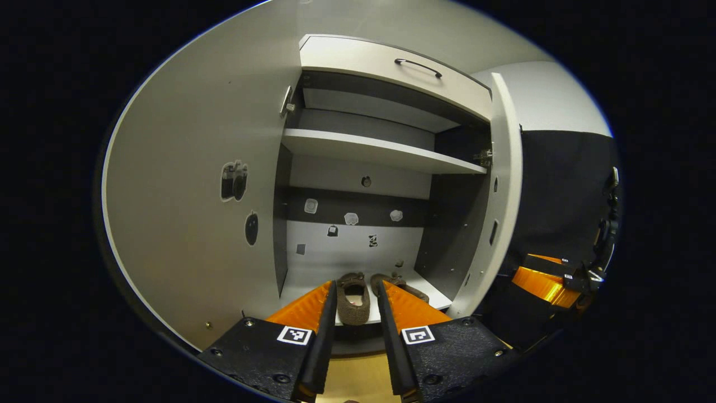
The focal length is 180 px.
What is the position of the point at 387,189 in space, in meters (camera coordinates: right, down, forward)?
(0.099, -0.054, 0.591)

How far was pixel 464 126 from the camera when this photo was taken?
43.7 centimetres

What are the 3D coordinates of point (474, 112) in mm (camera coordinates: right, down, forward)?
(297, -264, 327)

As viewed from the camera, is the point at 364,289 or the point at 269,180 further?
the point at 364,289

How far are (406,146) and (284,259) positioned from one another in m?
0.497

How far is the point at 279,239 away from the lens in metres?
0.424

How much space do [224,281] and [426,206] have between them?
639mm

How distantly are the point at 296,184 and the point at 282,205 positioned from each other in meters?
0.129

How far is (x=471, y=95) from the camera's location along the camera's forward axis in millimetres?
322

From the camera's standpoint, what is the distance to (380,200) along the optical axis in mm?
593

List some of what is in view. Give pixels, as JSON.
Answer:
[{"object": "open shoe cabinet", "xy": [385, 59]}]

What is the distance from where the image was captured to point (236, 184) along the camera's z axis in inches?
5.14

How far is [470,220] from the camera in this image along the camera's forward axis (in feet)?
1.367

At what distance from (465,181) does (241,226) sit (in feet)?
1.752

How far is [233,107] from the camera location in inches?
3.64

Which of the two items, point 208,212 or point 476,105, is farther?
point 476,105

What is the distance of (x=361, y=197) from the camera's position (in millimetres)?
580

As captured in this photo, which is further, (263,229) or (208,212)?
(263,229)
